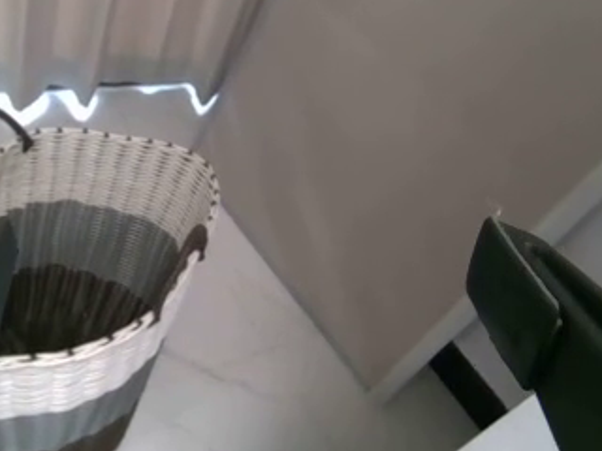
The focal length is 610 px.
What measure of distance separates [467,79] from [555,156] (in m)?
0.205

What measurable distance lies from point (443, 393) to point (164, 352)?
26.06 inches

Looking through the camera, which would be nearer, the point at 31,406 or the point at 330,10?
the point at 31,406

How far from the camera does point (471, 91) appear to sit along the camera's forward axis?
113.5 centimetres

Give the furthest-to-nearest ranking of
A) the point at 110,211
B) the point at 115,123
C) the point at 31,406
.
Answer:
1. the point at 115,123
2. the point at 110,211
3. the point at 31,406

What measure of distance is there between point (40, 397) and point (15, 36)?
1.098m

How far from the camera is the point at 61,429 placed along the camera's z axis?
28.22 inches

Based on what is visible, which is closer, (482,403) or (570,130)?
(570,130)

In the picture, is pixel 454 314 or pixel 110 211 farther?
pixel 454 314

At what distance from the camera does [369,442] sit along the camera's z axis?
1.256 metres

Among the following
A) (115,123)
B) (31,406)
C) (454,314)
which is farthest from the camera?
(115,123)

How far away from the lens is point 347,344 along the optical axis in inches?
53.63

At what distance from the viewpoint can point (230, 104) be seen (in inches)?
61.81

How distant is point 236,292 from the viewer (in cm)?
135.5

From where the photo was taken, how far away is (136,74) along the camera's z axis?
5.790ft

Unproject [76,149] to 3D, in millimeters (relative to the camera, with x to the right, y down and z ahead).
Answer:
(-332, -113, 866)

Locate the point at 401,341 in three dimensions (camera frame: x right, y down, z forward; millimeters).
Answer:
(199, 237, 1276)

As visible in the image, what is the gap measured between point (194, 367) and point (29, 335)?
0.339m

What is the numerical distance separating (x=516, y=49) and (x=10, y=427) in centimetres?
95.9

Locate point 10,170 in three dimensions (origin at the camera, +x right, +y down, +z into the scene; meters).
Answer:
(-0.402, -0.078, 0.794)

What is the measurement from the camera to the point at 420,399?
4.566 ft

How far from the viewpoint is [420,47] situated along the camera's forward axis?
119.4cm

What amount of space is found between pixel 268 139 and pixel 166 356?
1.935 ft
